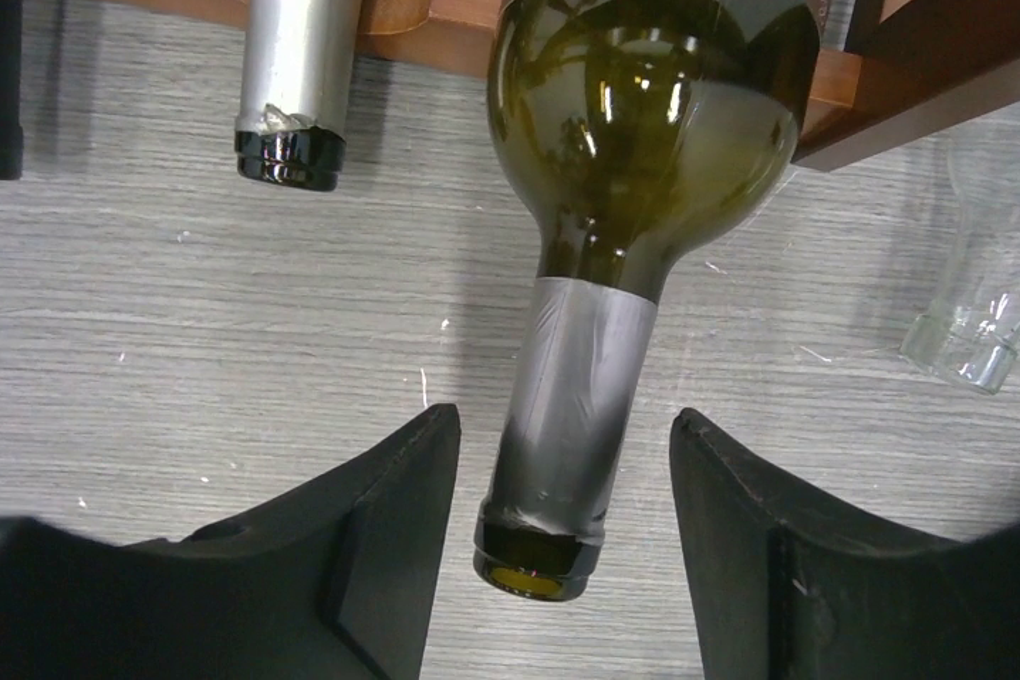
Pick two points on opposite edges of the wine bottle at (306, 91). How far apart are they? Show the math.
Actual size ≈ 2.7 cm
Edge pixels: (242, 84), (347, 96)
Size in the image = √((347 - 242)² + (96 - 84)²) = 106 px
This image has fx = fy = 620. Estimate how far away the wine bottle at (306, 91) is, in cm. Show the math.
Distance = focal length · actual size / size in the image = 620 · 2.7 / 106 = 15.8 cm
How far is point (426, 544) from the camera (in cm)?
12.0
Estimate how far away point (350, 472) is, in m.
0.101
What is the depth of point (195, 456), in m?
0.217
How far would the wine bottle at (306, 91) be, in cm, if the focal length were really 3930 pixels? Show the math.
Distance = focal length · actual size / size in the image = 3930 · 2.7 / 106 = 100.1 cm
